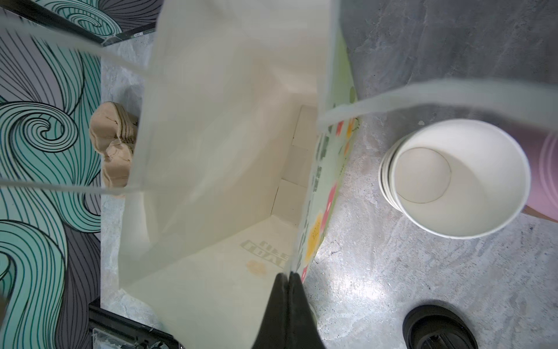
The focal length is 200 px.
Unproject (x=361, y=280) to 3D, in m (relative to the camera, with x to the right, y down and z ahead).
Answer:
(0.127, 0.174, 0.337)

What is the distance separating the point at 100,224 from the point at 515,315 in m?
0.963

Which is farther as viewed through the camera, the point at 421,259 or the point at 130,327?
the point at 130,327

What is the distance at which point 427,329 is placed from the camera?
28.0 centimetres

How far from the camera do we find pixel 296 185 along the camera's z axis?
0.361 metres

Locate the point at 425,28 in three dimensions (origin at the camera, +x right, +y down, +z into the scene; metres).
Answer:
(0.213, -0.207, 0.304)

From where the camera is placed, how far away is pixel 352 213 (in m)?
0.340

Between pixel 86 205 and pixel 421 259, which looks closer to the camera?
pixel 421 259

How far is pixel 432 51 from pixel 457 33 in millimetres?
36

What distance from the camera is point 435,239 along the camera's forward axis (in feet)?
0.989

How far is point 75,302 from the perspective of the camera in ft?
1.844

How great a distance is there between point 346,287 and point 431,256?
0.142 metres

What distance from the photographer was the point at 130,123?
461mm

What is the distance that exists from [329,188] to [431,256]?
27.0 centimetres

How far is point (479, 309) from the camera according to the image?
284 millimetres

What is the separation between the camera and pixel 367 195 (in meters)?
0.333

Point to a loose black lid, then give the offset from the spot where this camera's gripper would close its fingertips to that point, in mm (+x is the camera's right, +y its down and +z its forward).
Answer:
(439, 328), offset (212, 153, 178)
